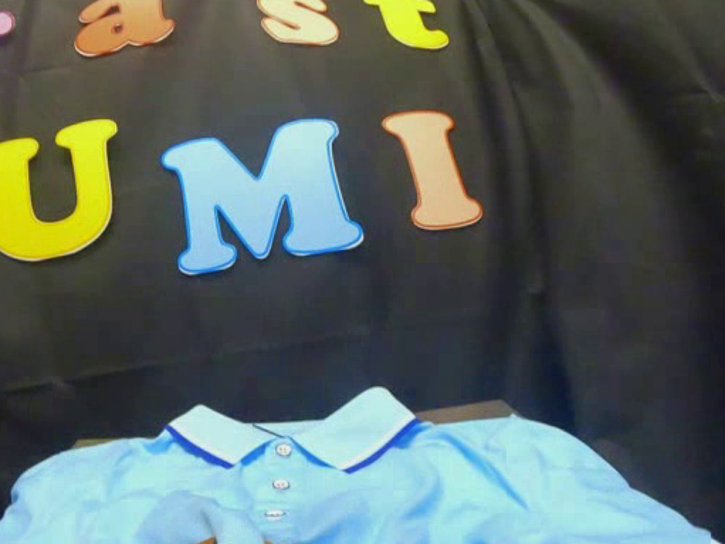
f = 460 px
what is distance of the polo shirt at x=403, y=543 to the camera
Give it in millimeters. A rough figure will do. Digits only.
175
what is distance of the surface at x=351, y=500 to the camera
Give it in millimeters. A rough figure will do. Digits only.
211
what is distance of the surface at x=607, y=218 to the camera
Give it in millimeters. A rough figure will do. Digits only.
835
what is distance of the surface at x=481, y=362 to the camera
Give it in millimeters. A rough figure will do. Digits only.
963
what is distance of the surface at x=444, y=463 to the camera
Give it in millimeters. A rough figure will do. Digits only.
248
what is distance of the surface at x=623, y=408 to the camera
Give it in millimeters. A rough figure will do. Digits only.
774
